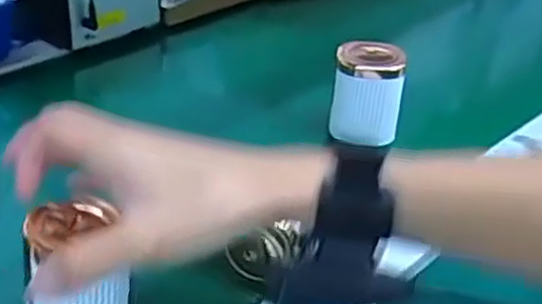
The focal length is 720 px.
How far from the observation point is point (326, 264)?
14.09 inches

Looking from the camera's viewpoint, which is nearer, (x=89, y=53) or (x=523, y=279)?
(x=523, y=279)

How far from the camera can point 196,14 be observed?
81.2cm

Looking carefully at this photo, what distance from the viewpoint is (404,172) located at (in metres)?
0.339

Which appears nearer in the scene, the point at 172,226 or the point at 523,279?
the point at 172,226

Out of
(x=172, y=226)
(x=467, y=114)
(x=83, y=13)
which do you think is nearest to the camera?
(x=172, y=226)

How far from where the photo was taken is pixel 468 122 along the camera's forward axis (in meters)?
1.331

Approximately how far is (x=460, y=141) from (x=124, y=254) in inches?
43.09

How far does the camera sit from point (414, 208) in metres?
0.341

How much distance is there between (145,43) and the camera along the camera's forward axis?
0.794 meters

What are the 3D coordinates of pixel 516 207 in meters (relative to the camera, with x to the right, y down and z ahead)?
(0.111, 0.025, 0.350)

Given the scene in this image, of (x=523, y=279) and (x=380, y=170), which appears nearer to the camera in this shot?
(x=380, y=170)

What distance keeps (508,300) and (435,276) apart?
3.7 cm

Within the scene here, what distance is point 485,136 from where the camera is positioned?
1.357 meters

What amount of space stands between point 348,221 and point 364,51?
11.49 inches

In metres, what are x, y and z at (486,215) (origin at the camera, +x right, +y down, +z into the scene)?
(0.097, 0.029, 0.347)

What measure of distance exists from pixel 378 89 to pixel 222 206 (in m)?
0.282

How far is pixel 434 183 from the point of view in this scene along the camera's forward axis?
1.127 feet

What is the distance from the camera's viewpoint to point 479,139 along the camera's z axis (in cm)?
135.8

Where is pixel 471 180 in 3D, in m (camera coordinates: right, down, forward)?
(0.091, 0.013, 0.349)

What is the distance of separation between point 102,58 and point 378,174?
489 millimetres

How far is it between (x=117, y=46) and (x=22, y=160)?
42.1 centimetres

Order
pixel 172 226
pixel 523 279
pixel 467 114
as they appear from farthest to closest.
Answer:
pixel 467 114
pixel 523 279
pixel 172 226
